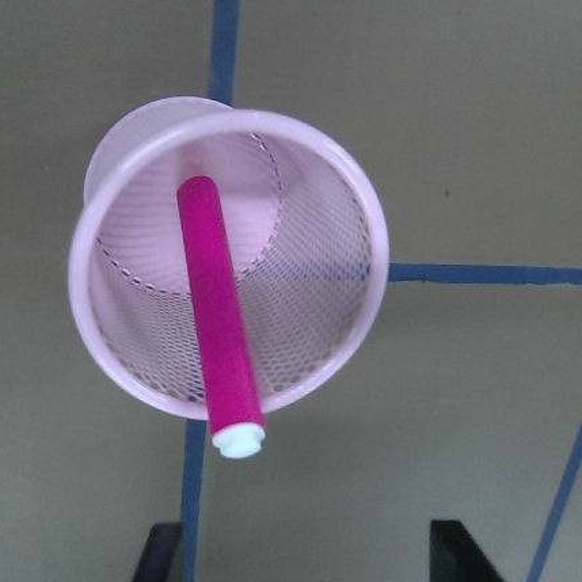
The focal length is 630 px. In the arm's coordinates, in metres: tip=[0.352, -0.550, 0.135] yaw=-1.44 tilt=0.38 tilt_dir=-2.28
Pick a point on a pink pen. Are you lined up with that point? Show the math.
Pink pen: at (236, 421)
Spot straight below the gripper: (202, 338)
Error right in the picture ≈ -0.014 m, after correcting for the viewing angle (in raw pixels, the point is right of the landing spot)
Error up in the picture ≈ 0.036 m, after correcting for the viewing angle (in raw pixels, the point is below the landing spot)
Picture right, in the arm's axes = (cos(yaw), sin(yaw)) = (cos(-1.44), sin(-1.44)) = (0.130, -0.991)
Picture up, in the arm's axes = (-sin(yaw), cos(yaw)) = (0.991, 0.130)
Move = error right × picture right + error up × picture up = -0.014 × (0.130, -0.991) + 0.036 × (0.991, 0.130) = (0.034, 0.019) m
New position = tip + move = (0.352, -0.550) + (0.034, 0.019) = (0.386, -0.531) m
Distance to move = √(0.034² + 0.019²) = 0.039 m
Lined up (within 0.02 m)? 0.039 ≥ 0.02, so no
